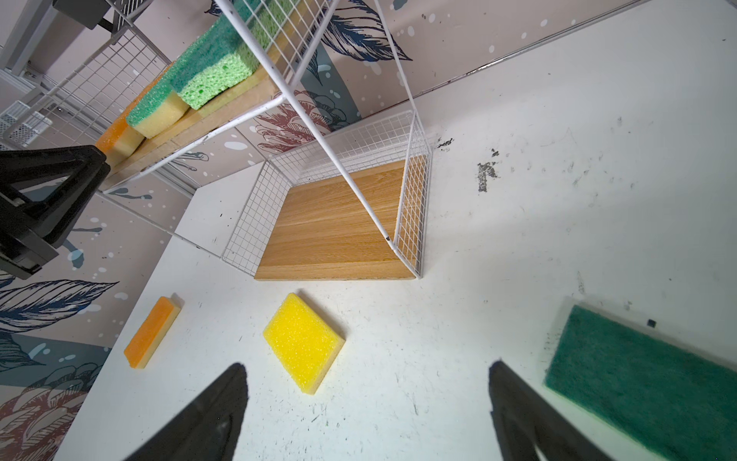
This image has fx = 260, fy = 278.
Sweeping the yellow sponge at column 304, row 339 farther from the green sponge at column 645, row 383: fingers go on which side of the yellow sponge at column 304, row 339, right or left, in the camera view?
right

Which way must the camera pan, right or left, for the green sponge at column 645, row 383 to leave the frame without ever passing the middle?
left

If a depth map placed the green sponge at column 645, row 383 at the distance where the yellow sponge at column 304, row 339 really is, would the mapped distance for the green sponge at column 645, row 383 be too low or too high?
too high

